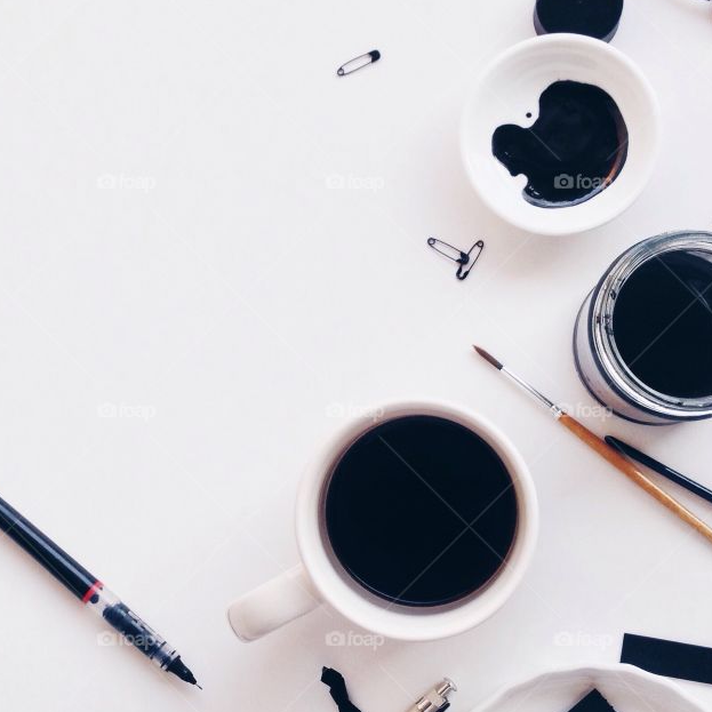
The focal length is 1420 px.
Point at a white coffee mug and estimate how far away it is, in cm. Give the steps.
Pixel: (353, 593)
Edge pixels: (230, 623), (532, 481)
Size in the image = sqrt((532 - 230)**2 + (623 - 481)**2) = 334 px
Real size ~ 11.7 cm
Depth = focal length * real size / size in the image = 1420 * 11.7 / 334 = 49.7 cm
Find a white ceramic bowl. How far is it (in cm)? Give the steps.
Pixel: (522, 96)
Edge pixels: (488, 204), (623, 55)
Size in the image = sqrt((623 - 488)**2 + (204 - 55)**2) = 201 px
Real size ~ 7.8 cm
Depth = focal length * real size / size in the image = 1420 * 7.8 / 201 = 55.1 cm
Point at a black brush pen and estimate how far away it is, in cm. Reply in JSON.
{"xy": [76, 578], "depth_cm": 56.1}
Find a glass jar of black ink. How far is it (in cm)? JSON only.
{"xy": [680, 328], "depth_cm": 52.0}
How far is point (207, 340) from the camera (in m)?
0.570
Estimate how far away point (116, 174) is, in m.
0.575
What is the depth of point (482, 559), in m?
0.513
